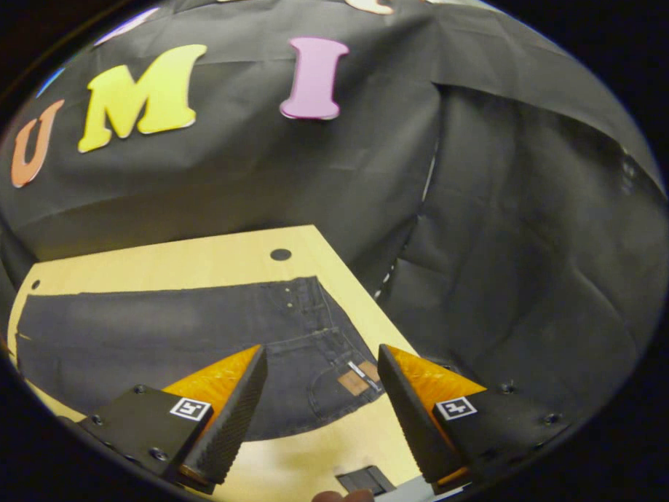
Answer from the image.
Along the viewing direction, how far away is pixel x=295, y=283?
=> 469 millimetres.
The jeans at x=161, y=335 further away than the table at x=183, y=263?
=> No.
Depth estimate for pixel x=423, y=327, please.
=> 1032 millimetres.
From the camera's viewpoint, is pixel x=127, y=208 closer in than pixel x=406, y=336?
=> Yes.
